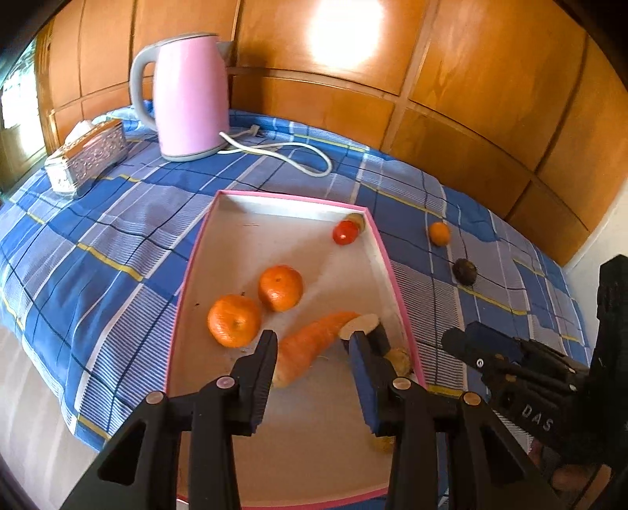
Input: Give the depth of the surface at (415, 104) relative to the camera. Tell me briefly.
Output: The camera is separated from the surface at (415, 104) by 0.384m.
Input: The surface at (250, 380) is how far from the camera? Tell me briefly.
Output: Along the camera's viewing axis, the surface at (250, 380) is 0.080m out.
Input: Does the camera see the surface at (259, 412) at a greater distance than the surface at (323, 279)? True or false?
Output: False
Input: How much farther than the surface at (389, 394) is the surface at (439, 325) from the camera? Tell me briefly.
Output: The surface at (439, 325) is farther from the camera than the surface at (389, 394) by 0.171m.
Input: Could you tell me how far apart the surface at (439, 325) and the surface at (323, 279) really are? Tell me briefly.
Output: As the crow flies, the surface at (439, 325) to the surface at (323, 279) is 0.145m.
